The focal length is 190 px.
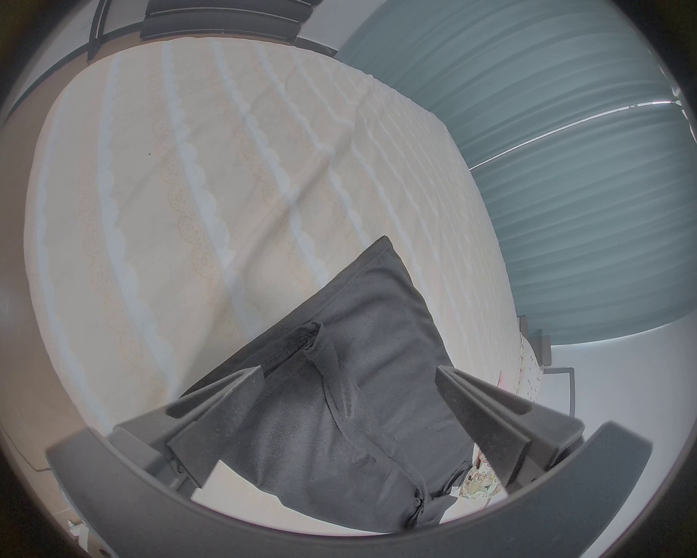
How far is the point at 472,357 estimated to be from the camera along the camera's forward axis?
383 mm

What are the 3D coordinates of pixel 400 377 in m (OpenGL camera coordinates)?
(0.065, -0.121, -0.212)

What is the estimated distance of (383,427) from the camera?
7.16 inches

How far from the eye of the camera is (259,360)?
128 mm

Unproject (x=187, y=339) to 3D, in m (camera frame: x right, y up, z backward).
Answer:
(-0.111, -0.041, -0.103)

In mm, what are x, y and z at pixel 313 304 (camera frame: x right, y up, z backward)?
(-31, -22, -166)

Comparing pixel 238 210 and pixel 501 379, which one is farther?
pixel 501 379

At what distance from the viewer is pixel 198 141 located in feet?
0.394

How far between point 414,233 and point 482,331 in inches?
15.22

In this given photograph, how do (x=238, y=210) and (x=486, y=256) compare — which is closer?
(x=238, y=210)

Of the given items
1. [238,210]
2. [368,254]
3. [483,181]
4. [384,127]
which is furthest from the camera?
[483,181]

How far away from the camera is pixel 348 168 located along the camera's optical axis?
0.761 ft

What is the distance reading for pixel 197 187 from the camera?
0.120m

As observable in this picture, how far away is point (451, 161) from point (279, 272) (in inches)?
32.09

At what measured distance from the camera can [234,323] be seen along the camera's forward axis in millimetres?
126

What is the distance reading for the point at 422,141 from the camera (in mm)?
462

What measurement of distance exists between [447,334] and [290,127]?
1.303 ft

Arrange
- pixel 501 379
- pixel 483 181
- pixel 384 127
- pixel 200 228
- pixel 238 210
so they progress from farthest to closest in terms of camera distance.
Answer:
pixel 483 181 > pixel 501 379 > pixel 384 127 > pixel 238 210 > pixel 200 228

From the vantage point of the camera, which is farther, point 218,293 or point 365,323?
point 365,323

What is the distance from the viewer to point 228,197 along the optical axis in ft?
0.444

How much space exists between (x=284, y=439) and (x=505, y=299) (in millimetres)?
1083

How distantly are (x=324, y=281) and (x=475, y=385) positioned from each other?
0.146 meters

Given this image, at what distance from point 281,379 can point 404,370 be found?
0.155 metres
